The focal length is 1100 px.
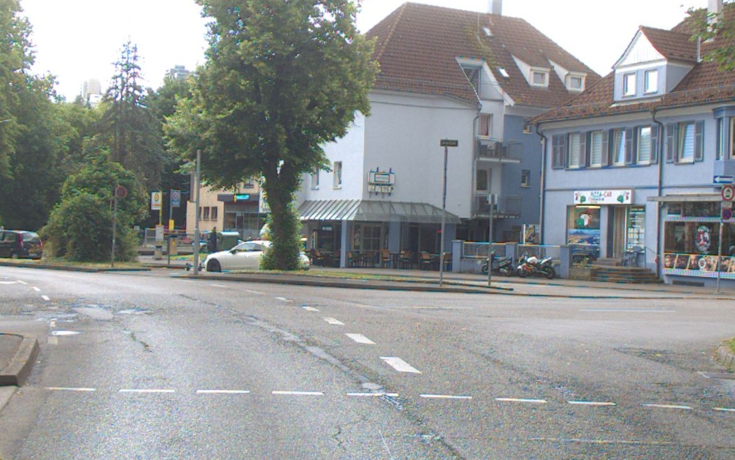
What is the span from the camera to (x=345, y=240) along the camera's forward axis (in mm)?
58241

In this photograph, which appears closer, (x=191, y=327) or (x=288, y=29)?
(x=191, y=327)

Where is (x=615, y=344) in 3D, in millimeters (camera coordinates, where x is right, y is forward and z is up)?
(3801, 16975, -1673)

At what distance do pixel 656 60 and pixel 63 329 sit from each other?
37.5m

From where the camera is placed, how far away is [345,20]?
3441cm

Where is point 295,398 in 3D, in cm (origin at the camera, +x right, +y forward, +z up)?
(-65, 998, -145)

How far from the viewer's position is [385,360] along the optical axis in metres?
13.0

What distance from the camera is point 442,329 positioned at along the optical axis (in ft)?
58.9

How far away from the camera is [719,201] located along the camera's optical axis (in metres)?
45.0

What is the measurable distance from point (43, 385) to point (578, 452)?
208 inches

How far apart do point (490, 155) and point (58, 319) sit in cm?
4451

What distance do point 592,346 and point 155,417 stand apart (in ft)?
29.7

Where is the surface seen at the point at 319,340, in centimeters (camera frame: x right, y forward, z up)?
(-67, 1544, -146)

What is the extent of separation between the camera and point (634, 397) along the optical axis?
10.9m

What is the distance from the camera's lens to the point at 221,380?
1104 cm

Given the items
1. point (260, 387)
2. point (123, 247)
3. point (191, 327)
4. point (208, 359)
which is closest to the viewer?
point (260, 387)

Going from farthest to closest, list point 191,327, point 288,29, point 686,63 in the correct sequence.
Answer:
point 686,63 > point 288,29 > point 191,327

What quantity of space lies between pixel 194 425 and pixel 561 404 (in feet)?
11.6

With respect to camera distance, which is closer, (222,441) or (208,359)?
(222,441)

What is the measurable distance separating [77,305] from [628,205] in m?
33.7

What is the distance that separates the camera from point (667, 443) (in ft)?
27.6

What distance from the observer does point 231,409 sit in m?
9.20

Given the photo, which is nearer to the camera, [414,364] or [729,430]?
[729,430]
